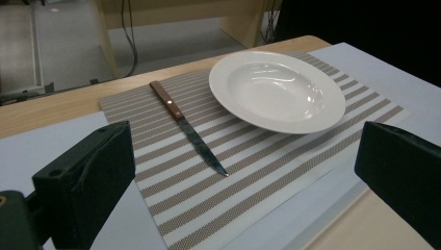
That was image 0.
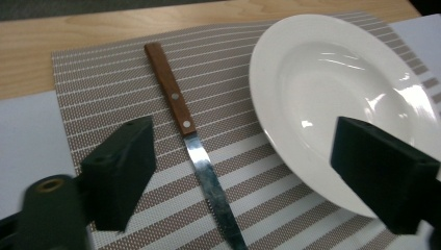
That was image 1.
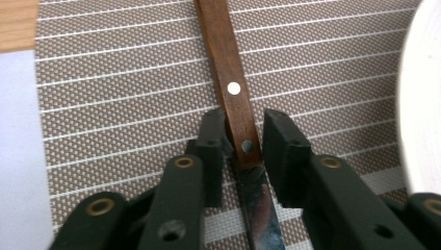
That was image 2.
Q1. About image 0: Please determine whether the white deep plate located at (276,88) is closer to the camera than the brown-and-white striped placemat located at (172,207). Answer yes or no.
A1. no

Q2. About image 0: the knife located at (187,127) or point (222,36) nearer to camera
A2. the knife located at (187,127)

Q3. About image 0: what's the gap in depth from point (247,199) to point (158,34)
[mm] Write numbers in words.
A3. one thousand eight hundred twenty-nine millimetres

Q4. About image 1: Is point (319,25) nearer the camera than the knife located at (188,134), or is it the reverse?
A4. the knife located at (188,134)

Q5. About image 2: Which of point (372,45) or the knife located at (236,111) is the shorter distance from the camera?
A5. the knife located at (236,111)

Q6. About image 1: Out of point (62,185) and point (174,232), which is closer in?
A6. point (62,185)

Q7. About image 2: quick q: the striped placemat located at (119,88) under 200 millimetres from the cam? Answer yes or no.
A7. yes

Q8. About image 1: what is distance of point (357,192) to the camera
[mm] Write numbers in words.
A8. eighty-eight millimetres

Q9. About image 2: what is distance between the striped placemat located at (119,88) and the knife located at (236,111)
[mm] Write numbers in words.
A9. sixty millimetres

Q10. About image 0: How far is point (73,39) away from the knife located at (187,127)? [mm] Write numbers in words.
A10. two thousand one hundred twenty-eight millimetres

